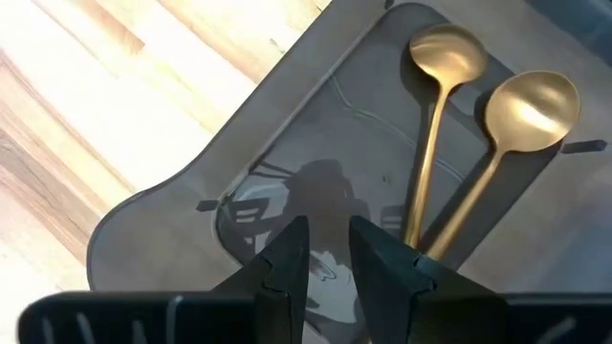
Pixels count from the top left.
jaws left of the gold handle at x=443, y=242? (yes/no) -> Yes.
are my fingertips left of the gold spoon at x=532, y=111? (yes/no) -> Yes.
If the gripper moves 0.06 meters forward, will its fingertips overshoot the gold handle at x=443, y=242? (yes/no) -> Yes.
Should the gold spoon at x=532, y=111 go down or up in the frame in order to reach the gold handle at x=443, y=242? -> Down.
